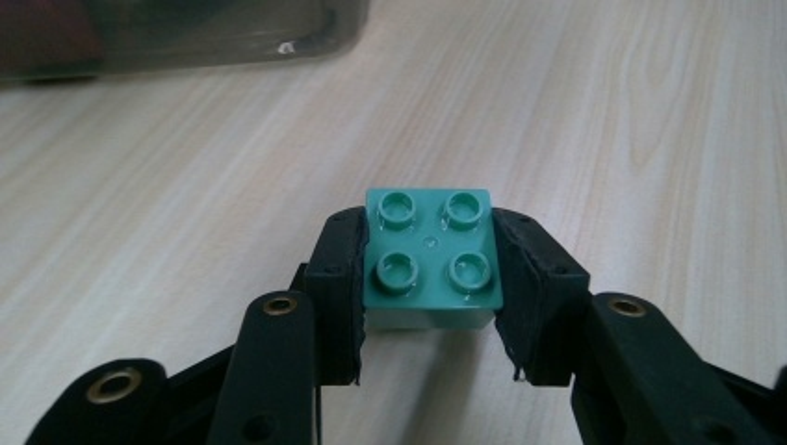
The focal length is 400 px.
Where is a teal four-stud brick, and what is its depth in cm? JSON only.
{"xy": [431, 258], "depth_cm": 8.9}
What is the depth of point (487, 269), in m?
0.085
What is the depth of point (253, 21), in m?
0.174
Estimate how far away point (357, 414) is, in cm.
10.5
